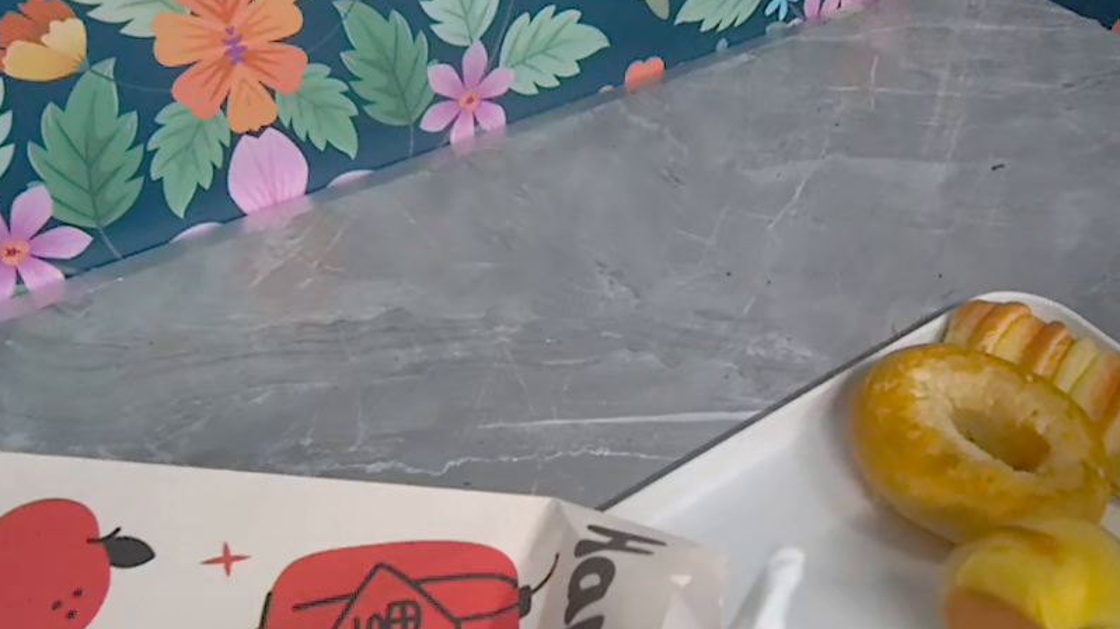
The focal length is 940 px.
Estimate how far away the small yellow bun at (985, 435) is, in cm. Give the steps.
Real span: about 8.8 cm
Edges: (856, 458), (1087, 418)
Apparent span = sqrt((1087 - 856)^2 + (458 - 418)^2) = 234 px
Depth = focal length * real span / apparent span = 940 * 8.8 / 234 = 35.4 cm
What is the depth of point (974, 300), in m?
0.426
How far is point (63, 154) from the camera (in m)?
0.438
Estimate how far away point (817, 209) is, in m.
0.507
